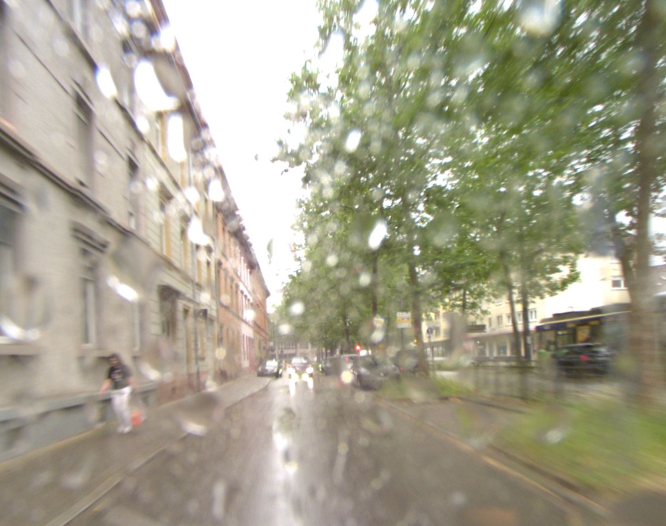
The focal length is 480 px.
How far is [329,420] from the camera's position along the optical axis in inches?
442

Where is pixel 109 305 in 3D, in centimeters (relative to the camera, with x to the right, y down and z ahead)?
(-519, 97, 1073)

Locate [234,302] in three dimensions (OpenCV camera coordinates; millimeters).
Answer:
(-7213, 2808, 34134)

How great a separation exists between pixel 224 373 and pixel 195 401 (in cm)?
915

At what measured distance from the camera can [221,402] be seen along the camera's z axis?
16.6m

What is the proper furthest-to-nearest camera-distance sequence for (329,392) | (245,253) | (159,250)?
(245,253) > (329,392) > (159,250)

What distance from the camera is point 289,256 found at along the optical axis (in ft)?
113

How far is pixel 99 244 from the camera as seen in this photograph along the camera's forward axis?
1023cm

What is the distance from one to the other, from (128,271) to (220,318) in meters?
14.3

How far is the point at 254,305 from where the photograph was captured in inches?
1928

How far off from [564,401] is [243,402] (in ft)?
39.1

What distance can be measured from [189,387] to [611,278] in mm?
16469

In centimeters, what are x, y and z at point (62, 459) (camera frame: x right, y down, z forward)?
(-432, 306, 686)

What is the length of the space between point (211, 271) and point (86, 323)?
1514cm

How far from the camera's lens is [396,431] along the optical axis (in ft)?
30.4

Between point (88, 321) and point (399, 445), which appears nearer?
point (399, 445)

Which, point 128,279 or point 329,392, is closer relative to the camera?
point 128,279

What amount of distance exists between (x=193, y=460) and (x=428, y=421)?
5.22 metres

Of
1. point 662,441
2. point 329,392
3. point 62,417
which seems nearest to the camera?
point 662,441

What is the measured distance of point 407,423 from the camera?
10.3 metres

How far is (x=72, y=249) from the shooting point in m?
9.22

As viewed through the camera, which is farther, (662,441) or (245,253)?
(245,253)

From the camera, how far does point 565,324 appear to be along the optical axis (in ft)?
91.9
